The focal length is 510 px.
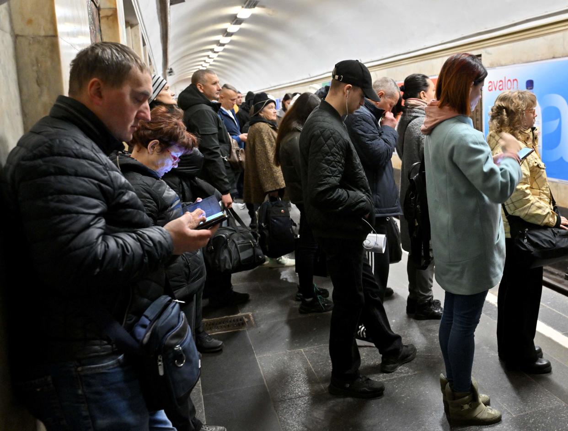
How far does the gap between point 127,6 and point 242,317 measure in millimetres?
4335

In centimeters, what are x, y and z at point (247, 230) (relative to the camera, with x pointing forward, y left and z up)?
(436, 32, -13)

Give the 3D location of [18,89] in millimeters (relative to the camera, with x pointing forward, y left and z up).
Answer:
(1958, 1022, 485)

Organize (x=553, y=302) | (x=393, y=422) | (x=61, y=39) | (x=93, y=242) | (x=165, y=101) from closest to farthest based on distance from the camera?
(x=93, y=242) → (x=61, y=39) → (x=393, y=422) → (x=165, y=101) → (x=553, y=302)

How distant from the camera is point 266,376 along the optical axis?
3426 mm

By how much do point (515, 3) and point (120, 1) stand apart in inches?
216

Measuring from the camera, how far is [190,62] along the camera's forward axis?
28875 millimetres

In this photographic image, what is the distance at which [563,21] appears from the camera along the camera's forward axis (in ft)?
21.3

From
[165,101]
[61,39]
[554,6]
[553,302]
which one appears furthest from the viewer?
[554,6]

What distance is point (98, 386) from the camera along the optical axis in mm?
1418

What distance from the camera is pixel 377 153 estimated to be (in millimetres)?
3553

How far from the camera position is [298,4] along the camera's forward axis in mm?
13578

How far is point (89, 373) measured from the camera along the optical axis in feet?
4.61

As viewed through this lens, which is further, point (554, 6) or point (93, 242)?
point (554, 6)

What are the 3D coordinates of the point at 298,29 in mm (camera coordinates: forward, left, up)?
(15844, -464, 5792)

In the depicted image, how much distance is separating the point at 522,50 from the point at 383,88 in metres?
4.51

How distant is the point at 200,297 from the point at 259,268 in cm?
282

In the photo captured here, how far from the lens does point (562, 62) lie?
255 inches

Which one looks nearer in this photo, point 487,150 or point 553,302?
point 487,150

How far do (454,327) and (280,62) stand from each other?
1992 centimetres

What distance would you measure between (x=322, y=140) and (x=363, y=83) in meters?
0.43

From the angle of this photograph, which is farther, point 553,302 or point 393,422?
point 553,302

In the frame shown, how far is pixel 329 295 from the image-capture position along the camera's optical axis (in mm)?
4832
